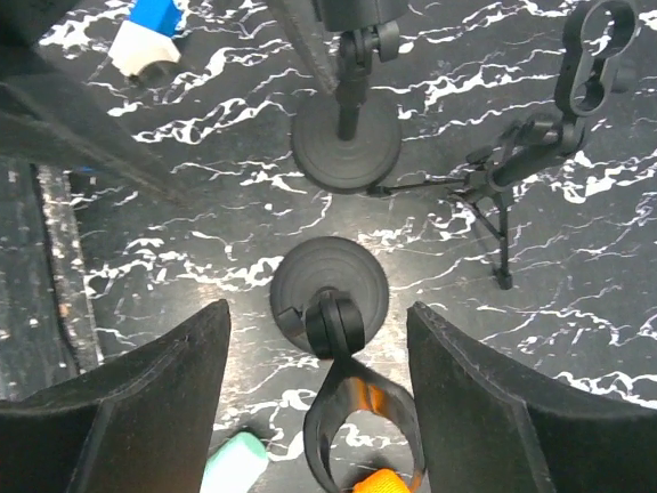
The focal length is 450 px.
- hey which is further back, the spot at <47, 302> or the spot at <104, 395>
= spot at <47, 302>
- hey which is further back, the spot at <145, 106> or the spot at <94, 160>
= spot at <145, 106>
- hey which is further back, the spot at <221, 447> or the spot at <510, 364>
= spot at <221, 447>
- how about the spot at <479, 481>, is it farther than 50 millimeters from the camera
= yes
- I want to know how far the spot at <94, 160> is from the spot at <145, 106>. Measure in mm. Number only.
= 348
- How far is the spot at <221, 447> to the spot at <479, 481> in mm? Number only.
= 373
